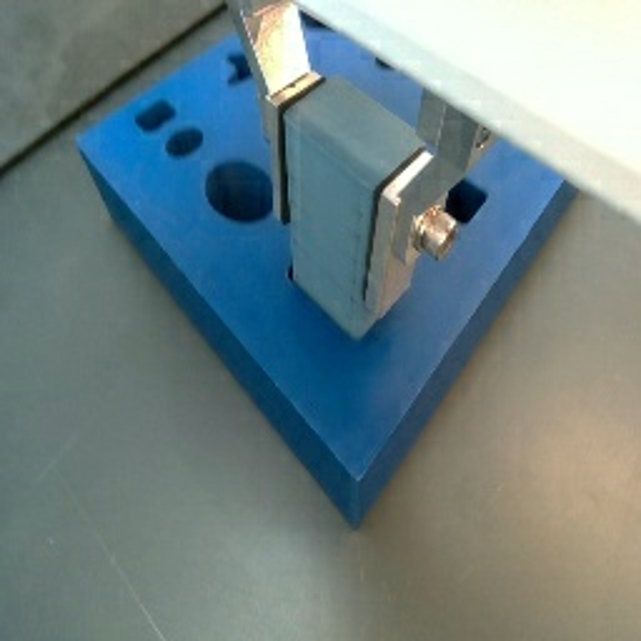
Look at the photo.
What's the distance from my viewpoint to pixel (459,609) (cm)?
15.3 cm
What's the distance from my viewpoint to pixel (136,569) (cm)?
16.8 cm
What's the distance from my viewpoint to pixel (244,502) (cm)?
17.8 cm
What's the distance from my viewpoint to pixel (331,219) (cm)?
13.8 cm
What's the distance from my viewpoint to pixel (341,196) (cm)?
12.8 cm
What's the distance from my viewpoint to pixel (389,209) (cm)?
11.4 cm
